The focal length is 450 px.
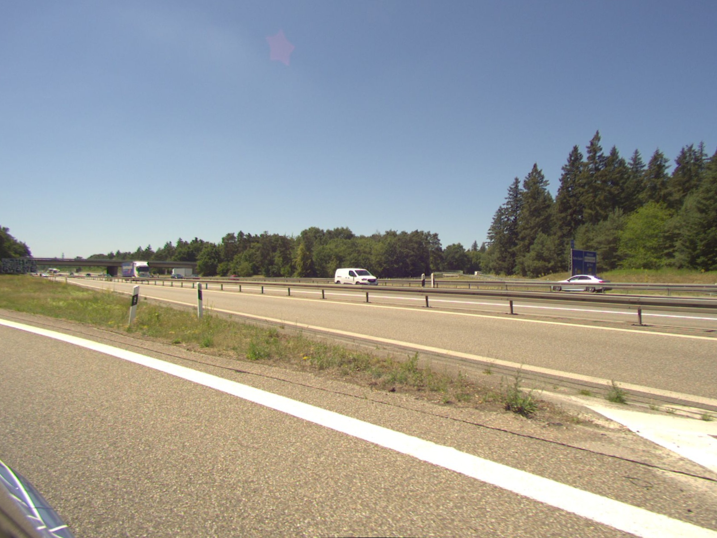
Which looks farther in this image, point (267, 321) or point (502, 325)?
point (267, 321)

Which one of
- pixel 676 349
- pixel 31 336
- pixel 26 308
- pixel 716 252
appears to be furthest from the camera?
pixel 716 252

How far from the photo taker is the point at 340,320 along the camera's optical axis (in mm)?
13496

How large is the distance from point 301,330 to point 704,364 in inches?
314

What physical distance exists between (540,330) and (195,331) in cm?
787

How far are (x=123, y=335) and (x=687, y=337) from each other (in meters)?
12.0

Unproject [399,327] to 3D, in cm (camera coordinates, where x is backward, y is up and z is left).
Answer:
(-1128, -145, -104)

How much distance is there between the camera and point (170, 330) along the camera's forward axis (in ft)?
33.8

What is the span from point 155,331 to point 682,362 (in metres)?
10.1

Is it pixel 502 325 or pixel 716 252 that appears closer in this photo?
pixel 502 325

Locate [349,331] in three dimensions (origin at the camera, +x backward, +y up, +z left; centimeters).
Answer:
(-1064, -146, 20)

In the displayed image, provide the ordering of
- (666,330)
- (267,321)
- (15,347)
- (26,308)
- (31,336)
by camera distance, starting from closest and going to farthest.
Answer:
(15,347) < (31,336) < (666,330) < (267,321) < (26,308)

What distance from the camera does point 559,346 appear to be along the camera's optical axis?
8.12 meters

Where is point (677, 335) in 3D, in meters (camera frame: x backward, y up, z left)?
(-9.38, -1.39, -6.88)

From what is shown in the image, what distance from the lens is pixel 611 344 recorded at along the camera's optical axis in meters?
8.41

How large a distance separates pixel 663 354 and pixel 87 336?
1101cm

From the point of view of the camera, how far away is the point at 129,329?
34.2 ft

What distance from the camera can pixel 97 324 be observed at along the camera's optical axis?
38.5 ft

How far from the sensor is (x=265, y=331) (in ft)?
33.8

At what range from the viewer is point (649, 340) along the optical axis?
8899mm

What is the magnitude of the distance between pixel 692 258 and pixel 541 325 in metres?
81.8

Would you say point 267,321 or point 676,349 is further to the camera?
point 267,321

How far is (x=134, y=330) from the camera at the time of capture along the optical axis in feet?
34.3
